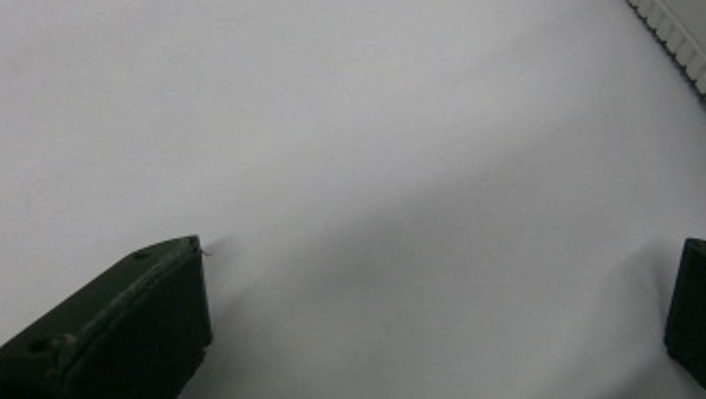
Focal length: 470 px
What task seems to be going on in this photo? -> The open gripper is hovering over or moving across a mostly empty pale surface, holding nothing.
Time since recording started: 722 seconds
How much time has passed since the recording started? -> 722 seconds have passed since the recording started.
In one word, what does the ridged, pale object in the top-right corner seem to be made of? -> Plastic
how far is the white table at 370,157 from the point at 700,267 in real life
(Unit: cm) Round it. Leave out the unit. -> 7
Find the distance between the white table at 370,157 and the camera. (Unit: cm) Round it. Leave out the unit. -> 12
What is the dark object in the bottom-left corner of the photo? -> A black gripper finger
